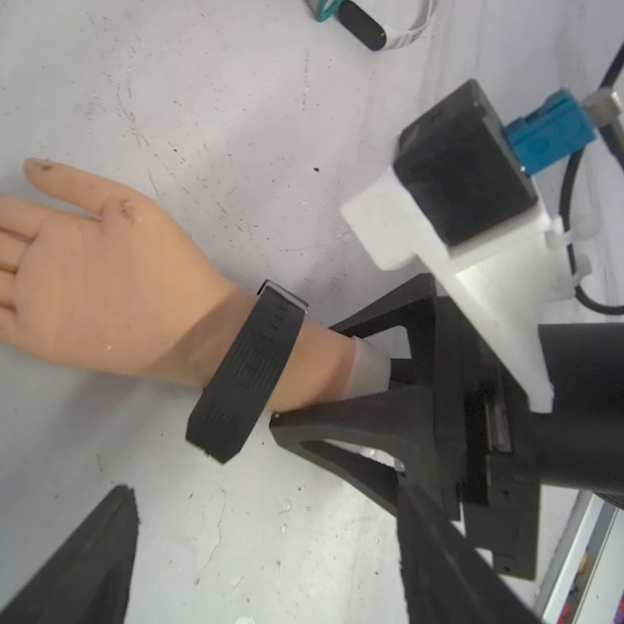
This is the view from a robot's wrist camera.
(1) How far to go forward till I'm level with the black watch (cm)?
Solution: approximately 6.3 centimetres
